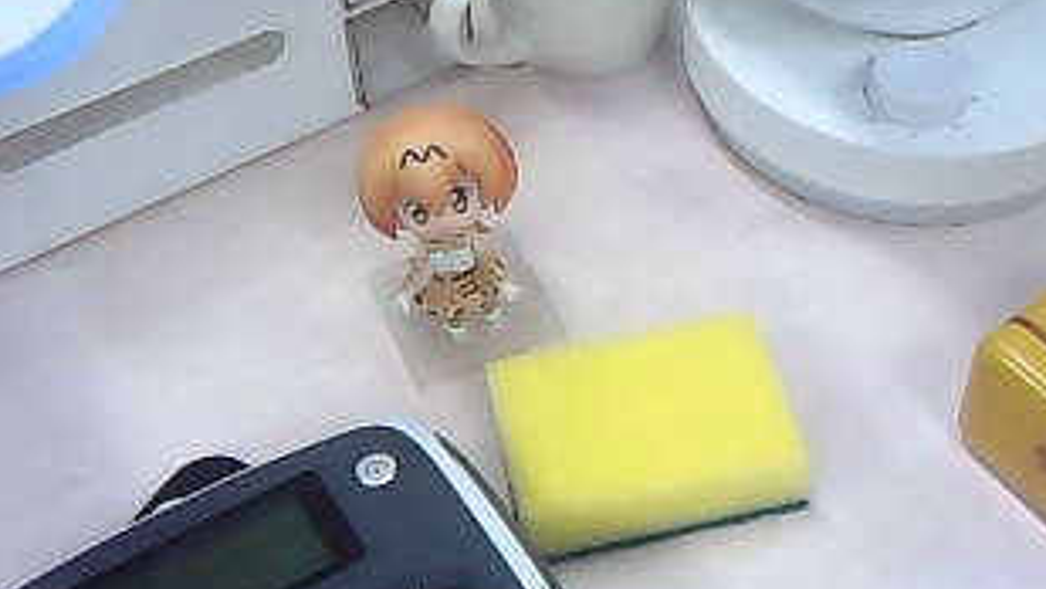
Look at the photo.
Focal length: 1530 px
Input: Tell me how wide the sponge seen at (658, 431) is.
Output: About 3.9 inches across.
